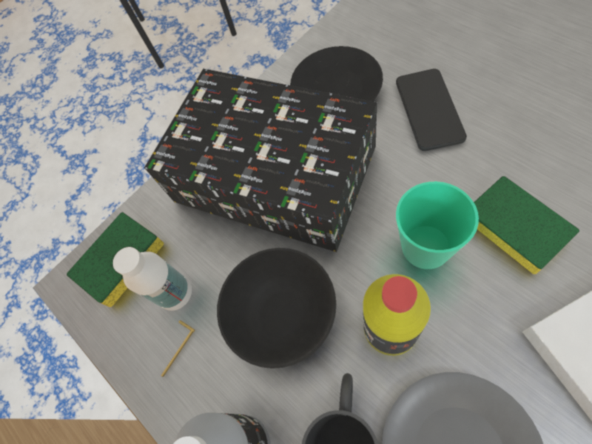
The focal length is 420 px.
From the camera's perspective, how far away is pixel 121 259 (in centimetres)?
45.8

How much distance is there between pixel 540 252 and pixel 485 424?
0.668ft

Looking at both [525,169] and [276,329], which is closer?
[276,329]

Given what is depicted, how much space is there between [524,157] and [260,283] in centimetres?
39.6

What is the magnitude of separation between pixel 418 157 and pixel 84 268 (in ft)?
1.60

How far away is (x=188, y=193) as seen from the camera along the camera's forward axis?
0.57 metres

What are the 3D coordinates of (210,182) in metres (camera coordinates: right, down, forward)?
(-0.105, -0.049, 0.520)

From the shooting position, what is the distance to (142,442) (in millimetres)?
1082

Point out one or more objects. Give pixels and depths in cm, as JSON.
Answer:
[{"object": "bottle", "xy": [394, 314], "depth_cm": 38.2}, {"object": "box", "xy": [268, 155], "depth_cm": 52.4}, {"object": "cup", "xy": [434, 223], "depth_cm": 54.2}, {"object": "sponge", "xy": [102, 254], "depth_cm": 58.0}]

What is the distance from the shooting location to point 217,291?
56.3 centimetres

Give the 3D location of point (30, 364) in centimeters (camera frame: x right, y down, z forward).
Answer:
(-92.7, 49.8, 147.7)

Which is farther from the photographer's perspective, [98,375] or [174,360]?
[98,375]

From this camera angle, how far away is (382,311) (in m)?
0.39

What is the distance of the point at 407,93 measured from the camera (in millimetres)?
644

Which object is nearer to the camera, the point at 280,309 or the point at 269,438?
the point at 269,438

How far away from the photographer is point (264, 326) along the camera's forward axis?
529mm

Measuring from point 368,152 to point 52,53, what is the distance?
2237mm

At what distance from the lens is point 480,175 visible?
0.58m
